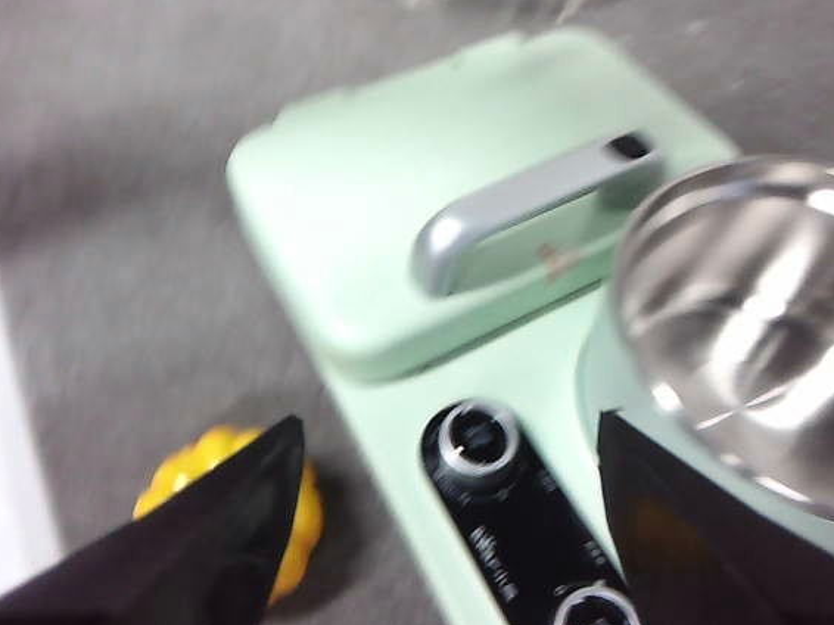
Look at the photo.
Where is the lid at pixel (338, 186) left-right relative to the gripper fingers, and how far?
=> 5.9 centimetres to the left.
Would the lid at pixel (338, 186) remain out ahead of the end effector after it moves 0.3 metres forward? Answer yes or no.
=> No.
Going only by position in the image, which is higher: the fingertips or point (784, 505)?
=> The fingertips.
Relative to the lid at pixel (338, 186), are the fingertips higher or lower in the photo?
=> Lower.
